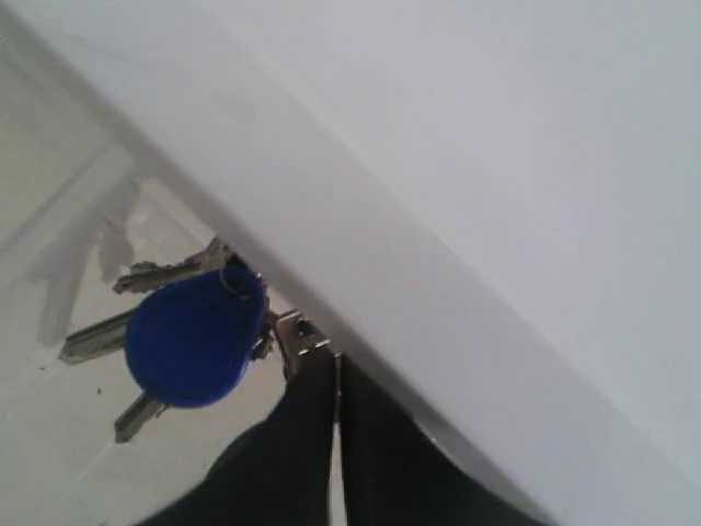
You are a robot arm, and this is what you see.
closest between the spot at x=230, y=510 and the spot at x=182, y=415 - the spot at x=230, y=510
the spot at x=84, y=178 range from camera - 29.3cm
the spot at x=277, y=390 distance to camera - 29.2cm
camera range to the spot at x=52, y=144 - 29.2cm
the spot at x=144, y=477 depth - 26.9cm
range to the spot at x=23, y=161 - 28.7cm
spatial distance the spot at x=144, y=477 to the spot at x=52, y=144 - 18.0cm
